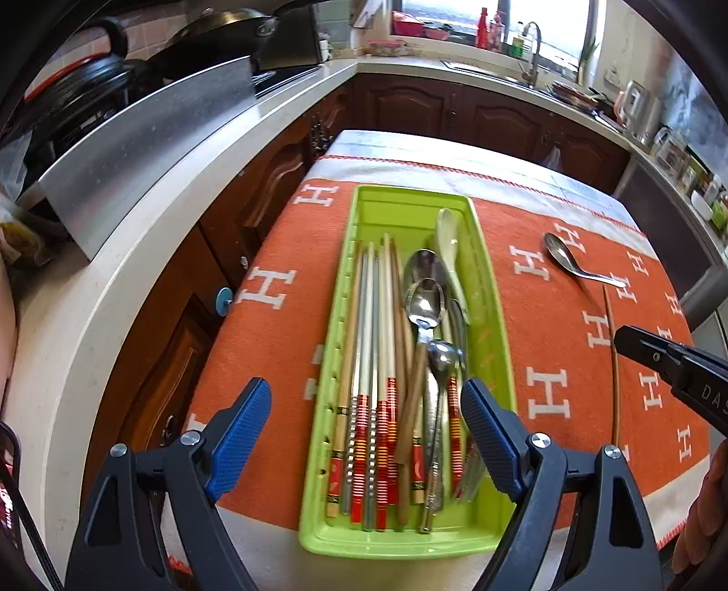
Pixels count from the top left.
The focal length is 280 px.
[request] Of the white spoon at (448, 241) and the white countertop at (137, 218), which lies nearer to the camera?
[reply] The white countertop
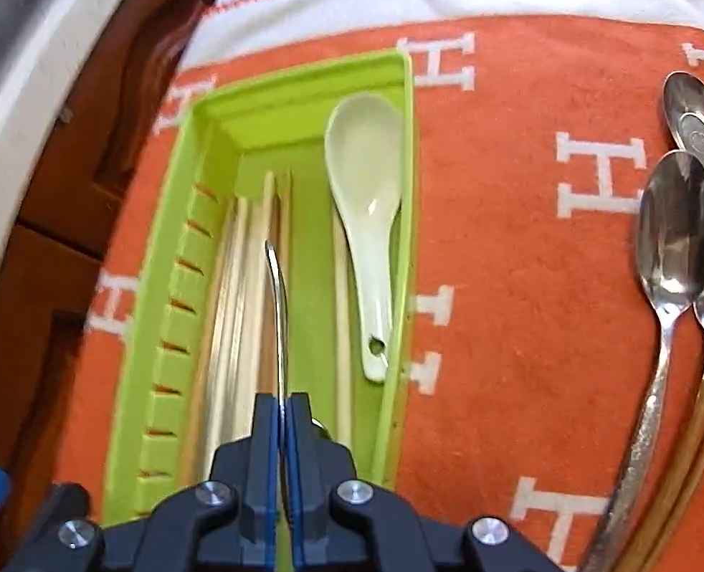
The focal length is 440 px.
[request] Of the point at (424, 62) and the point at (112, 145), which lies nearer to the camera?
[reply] The point at (424, 62)
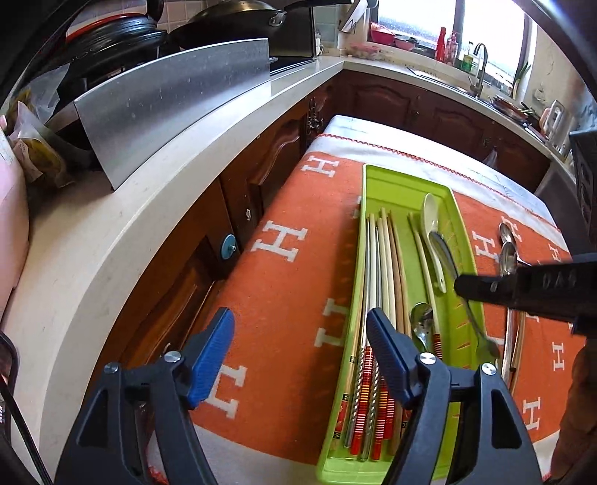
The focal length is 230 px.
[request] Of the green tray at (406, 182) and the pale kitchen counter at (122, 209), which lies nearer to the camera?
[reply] The pale kitchen counter
